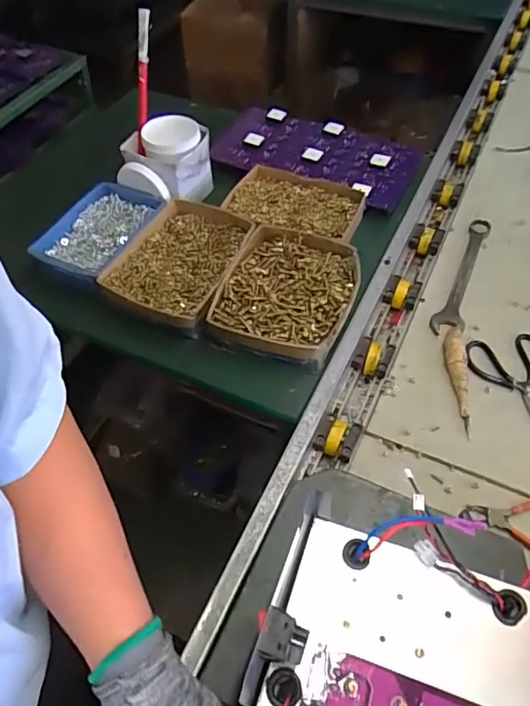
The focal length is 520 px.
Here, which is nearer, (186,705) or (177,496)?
(186,705)

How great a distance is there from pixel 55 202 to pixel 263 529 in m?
0.89

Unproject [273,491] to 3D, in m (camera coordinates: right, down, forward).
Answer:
(0.009, 0.161, 0.607)

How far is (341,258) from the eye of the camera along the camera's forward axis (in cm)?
79.0

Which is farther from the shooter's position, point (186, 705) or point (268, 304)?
point (268, 304)

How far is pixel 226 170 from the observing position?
1.00 m

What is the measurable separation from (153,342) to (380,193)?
0.48 metres

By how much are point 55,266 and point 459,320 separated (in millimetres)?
641

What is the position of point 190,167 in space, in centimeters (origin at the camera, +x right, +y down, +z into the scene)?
(-12.1, -30.0, 84.8)

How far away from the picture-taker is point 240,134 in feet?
3.42

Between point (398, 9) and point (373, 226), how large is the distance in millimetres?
1257

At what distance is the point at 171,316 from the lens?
2.361 feet

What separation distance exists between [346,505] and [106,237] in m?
0.55

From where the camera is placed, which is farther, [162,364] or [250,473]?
[250,473]

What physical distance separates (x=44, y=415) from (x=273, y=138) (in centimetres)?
81.9

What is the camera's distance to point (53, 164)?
3.669 ft

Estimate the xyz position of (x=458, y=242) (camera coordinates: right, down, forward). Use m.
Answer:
(0.366, -0.209, 0.990)

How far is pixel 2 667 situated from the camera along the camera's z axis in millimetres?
326

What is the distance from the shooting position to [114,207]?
2.868 feet

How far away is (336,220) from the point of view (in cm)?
86.0

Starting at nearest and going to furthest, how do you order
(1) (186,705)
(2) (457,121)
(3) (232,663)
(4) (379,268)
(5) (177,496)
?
(1) (186,705)
(3) (232,663)
(4) (379,268)
(2) (457,121)
(5) (177,496)

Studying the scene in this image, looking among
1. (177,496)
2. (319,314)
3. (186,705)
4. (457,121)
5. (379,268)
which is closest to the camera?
(186,705)

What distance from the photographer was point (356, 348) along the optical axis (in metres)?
0.77
